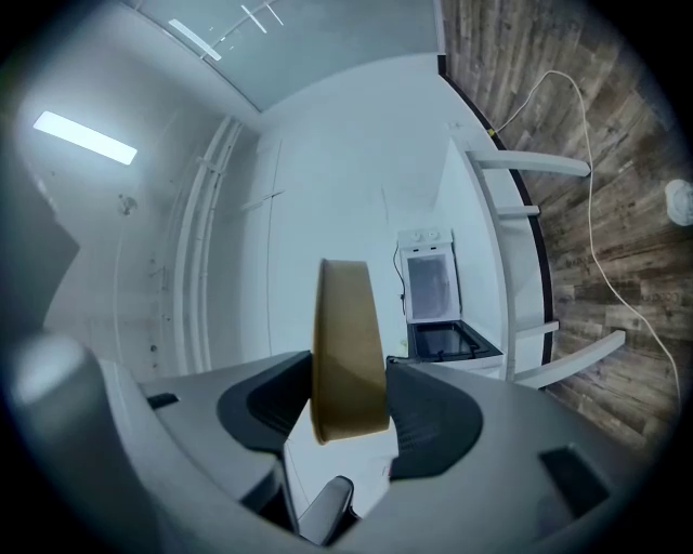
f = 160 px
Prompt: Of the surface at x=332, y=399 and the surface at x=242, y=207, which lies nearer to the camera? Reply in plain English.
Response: Closer: the surface at x=332, y=399

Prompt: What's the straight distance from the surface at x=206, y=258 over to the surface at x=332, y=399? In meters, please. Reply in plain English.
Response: Around 2.02 meters.

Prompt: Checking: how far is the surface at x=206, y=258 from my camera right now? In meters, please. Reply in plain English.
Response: That's 1.42 meters.

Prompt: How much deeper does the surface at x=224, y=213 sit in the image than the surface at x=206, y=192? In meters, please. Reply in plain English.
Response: That's about 0.59 meters.

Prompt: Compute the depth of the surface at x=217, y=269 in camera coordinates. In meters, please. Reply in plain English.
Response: The camera is 1.88 meters from the surface at x=217, y=269.

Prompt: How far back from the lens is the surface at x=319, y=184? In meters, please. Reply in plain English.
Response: Somewhere near 1.40 meters.

